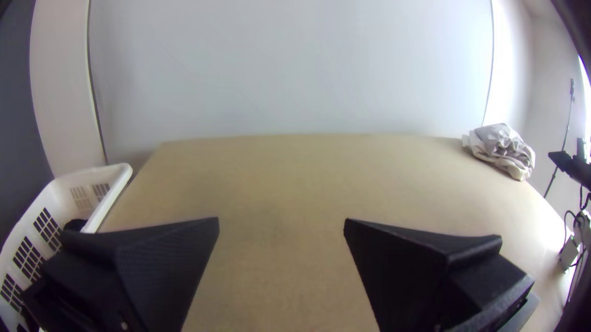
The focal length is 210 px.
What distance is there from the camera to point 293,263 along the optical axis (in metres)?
0.232

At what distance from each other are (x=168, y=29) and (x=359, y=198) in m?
0.690

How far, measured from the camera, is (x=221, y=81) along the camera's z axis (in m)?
0.586

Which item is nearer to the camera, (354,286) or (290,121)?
(354,286)

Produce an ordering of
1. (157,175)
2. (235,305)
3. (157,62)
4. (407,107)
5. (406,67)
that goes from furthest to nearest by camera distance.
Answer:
1. (407,107)
2. (406,67)
3. (157,62)
4. (157,175)
5. (235,305)

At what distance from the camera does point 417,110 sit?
2.307 ft

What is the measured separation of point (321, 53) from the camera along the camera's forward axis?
1.887 feet

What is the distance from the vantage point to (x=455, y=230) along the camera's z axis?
25.3cm

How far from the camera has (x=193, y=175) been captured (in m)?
0.394

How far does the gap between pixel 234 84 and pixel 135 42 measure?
38.8 cm

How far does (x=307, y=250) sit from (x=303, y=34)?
0.588m

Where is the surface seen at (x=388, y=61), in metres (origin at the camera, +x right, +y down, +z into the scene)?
(0.374, -0.378, 0.601)

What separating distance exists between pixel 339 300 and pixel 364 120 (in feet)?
2.123

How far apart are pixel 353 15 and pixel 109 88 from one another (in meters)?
0.860

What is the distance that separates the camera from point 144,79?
1.779 ft

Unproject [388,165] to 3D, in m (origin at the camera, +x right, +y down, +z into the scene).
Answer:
(0.243, -0.010, 0.437)

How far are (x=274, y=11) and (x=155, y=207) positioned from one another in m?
0.595

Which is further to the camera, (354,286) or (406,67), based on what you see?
(406,67)

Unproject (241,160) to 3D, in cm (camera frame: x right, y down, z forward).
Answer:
(-8.3, -2.0, 44.8)

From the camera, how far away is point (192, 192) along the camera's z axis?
0.349 metres

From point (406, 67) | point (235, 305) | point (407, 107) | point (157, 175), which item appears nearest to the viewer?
point (235, 305)

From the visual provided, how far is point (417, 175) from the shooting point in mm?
402

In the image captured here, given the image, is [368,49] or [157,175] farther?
[368,49]
